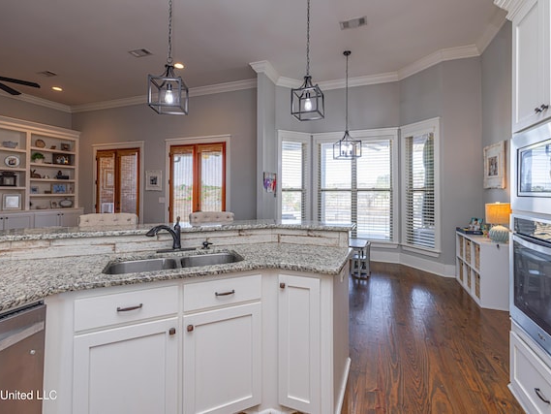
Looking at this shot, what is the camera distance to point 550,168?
1306mm

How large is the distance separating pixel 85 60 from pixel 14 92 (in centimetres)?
118

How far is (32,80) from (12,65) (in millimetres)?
599

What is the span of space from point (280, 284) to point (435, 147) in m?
3.95

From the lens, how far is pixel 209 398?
4.95ft

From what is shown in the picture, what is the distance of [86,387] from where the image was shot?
1.29 m

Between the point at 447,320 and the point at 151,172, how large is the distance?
5684 mm

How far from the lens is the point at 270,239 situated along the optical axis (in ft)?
7.53

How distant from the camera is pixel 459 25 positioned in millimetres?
3613

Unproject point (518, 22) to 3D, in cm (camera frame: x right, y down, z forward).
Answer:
(145, -109, 168)

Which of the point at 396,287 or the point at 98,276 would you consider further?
the point at 396,287

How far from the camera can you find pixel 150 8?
3332mm

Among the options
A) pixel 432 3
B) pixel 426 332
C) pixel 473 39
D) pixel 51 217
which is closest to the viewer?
pixel 426 332

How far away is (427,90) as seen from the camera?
4.52m

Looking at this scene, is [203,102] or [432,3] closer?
[432,3]

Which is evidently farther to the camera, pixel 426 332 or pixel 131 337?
pixel 426 332

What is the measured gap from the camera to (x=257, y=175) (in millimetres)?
4954

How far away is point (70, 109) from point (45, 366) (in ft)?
23.6

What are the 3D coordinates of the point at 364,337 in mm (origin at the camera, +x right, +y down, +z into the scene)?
(794, 1162, 2537)

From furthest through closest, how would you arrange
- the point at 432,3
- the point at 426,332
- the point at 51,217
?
the point at 51,217
the point at 432,3
the point at 426,332

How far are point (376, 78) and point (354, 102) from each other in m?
0.53

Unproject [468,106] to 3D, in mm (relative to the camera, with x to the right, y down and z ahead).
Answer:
(2835, -1481, 4159)

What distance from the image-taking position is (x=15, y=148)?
5.45 meters
